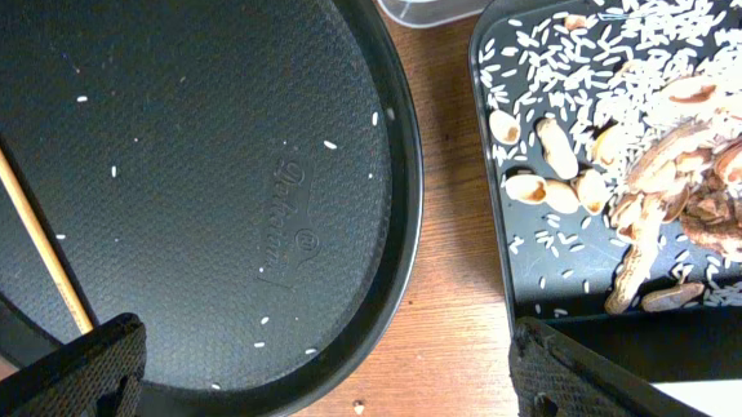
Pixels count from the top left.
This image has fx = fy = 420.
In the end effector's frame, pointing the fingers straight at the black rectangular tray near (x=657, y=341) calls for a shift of 17 cm to the right and 9 cm down.
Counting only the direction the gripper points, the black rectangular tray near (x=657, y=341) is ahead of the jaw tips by 9 cm.
